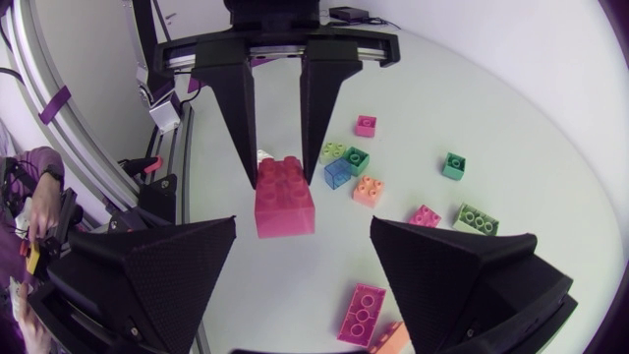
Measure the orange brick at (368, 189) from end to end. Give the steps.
Actual span: about 3.4 cm
Opposite edges: (362, 204), (373, 179)
Span in the image = sqrt((373 - 362)^2 + (204 - 179)^2) = 27 px
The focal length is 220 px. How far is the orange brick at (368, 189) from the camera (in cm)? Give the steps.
Distance = focal length * actual span / span in the image = 220 * 3.4 / 27 = 27.7 cm
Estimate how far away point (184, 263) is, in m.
0.063
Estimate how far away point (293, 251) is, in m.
0.255
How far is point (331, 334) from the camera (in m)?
0.182
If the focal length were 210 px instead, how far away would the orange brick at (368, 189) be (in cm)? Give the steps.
Distance = focal length * actual span / span in the image = 210 * 3.4 / 27 = 26.4 cm
